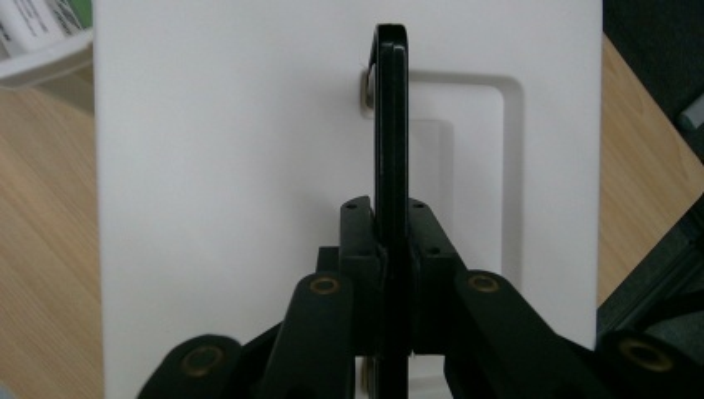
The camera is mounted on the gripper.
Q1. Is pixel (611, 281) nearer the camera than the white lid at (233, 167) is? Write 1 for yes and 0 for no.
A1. 0

